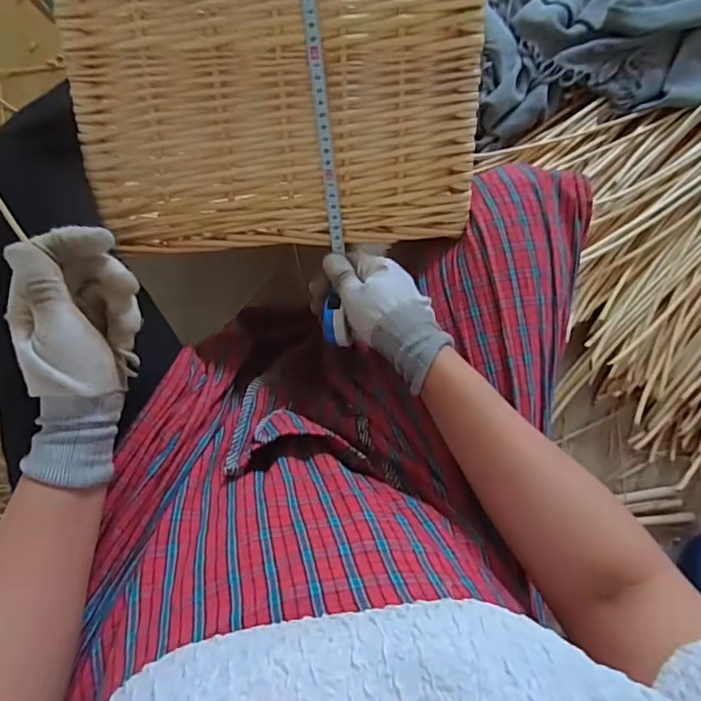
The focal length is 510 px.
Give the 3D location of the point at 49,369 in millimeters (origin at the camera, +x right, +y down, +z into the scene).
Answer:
(-192, 12, 318)

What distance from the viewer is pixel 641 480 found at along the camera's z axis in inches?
36.02

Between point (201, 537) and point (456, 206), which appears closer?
point (201, 537)

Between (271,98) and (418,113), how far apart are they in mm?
131

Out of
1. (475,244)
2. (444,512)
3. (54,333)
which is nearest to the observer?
(54,333)

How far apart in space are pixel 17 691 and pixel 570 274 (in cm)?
53.2

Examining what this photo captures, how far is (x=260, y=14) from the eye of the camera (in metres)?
0.394

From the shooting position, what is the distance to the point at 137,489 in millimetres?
397

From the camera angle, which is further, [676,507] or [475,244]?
[676,507]

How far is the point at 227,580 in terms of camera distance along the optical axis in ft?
1.087

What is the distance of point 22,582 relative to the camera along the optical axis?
0.314m

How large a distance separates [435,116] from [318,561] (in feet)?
1.232

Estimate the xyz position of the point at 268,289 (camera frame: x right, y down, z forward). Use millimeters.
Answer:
(-132, -99, 806)

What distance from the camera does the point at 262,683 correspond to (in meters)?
0.216

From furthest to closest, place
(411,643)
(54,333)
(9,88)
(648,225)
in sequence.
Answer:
(648,225) → (9,88) → (54,333) → (411,643)

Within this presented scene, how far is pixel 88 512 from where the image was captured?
1.151 feet

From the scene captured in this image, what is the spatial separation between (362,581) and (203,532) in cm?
12.0

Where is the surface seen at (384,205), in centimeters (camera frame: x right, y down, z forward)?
(3.1, -13.8, 47.9)

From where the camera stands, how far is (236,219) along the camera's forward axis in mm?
469

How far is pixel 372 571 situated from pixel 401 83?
1.268 ft

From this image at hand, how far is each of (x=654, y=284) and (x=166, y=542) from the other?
81.1 centimetres

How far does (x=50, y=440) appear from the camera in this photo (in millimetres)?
329

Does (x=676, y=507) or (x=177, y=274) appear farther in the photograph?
(x=676, y=507)
